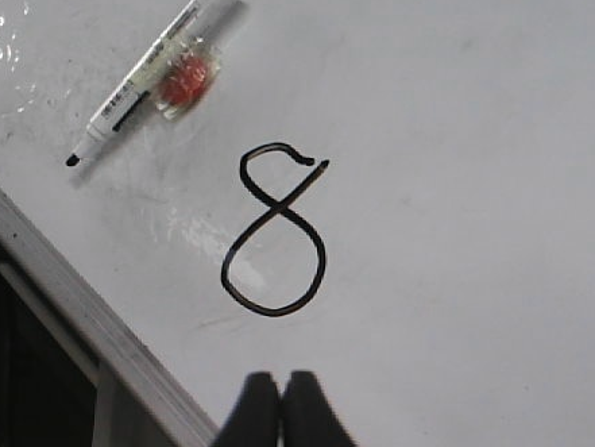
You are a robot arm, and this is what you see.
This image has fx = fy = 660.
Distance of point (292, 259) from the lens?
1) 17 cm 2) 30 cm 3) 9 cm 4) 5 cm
2)

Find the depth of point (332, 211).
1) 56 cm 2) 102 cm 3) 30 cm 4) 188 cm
3)

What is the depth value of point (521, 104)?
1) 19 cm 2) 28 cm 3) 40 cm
2)

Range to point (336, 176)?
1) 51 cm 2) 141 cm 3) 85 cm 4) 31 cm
4)

